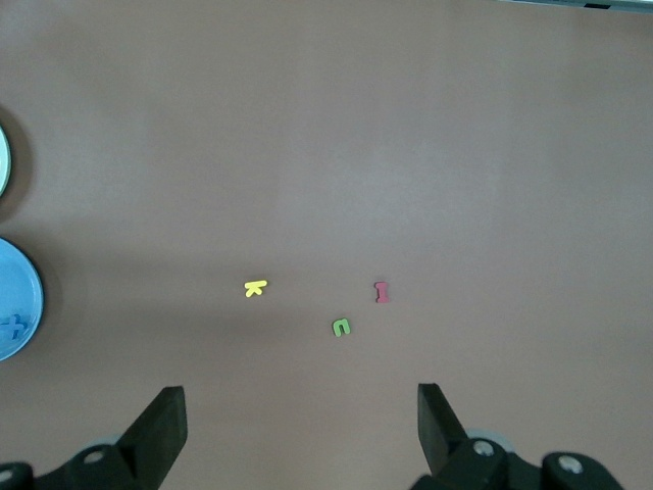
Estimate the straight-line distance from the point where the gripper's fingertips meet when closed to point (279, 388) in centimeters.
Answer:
48.2

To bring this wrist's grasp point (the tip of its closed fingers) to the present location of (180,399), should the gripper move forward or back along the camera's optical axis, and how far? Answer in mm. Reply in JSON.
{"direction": "back", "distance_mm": 18}

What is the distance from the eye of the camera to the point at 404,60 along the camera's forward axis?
587mm

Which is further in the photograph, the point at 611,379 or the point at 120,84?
the point at 611,379

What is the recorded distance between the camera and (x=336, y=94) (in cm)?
58.8

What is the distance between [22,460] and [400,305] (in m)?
0.635

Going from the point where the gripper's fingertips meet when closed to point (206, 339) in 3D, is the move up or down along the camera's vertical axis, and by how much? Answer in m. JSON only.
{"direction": "down", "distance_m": 0.083}

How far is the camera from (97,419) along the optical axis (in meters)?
0.610

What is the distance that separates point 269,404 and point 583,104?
2.192ft

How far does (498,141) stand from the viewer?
59.8 centimetres

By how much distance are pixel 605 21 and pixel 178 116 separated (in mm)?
657

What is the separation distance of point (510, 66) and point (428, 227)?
272mm

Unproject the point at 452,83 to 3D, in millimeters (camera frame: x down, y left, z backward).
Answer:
(-246, -186, -591)

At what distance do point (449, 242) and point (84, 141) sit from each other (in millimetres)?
570

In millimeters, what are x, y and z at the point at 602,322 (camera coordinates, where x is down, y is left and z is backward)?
(119, -433, -619)

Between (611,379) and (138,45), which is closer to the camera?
(138,45)

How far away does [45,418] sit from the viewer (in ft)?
1.994

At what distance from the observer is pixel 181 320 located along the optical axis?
1.979 feet

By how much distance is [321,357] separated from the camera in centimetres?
61.2

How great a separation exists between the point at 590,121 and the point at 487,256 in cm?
25.9

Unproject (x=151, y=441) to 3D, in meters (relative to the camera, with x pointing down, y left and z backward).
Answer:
(0.059, 0.054, -0.119)

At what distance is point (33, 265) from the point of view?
23.33 inches

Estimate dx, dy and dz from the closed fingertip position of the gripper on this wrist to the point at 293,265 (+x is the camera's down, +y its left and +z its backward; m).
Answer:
(-0.030, 0.043, -0.438)

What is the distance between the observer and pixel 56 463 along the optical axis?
2.011 ft
